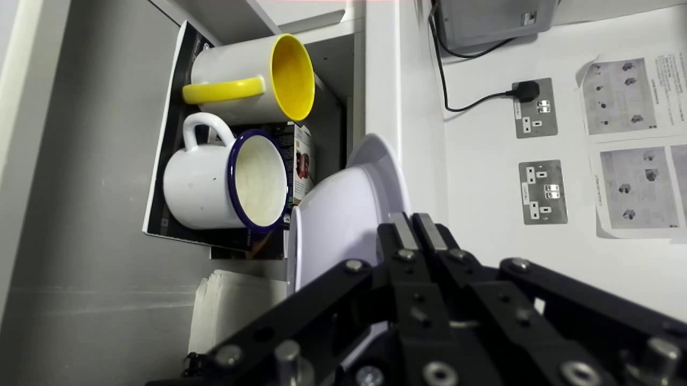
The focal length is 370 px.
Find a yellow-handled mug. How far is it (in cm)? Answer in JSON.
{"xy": [251, 86], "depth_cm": 31.5}
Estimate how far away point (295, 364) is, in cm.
8.2
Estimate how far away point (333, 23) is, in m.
0.437
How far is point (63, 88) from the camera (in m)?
0.252
